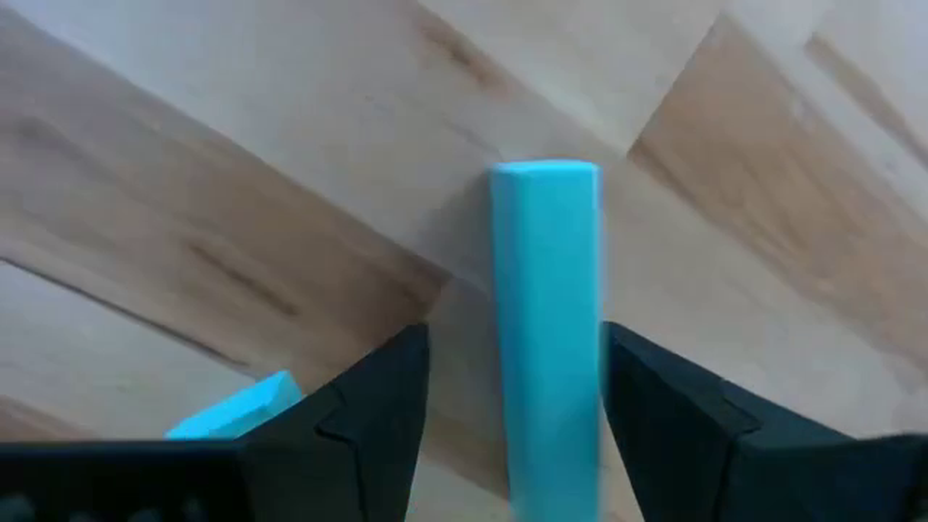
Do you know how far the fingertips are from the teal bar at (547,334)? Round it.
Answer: About 2 cm.
